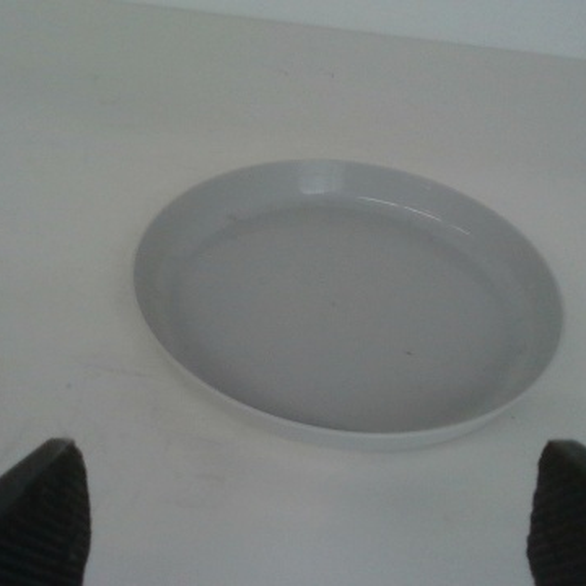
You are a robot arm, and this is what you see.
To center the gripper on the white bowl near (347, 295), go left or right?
Should be right.
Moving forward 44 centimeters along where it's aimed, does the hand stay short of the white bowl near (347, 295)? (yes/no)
No
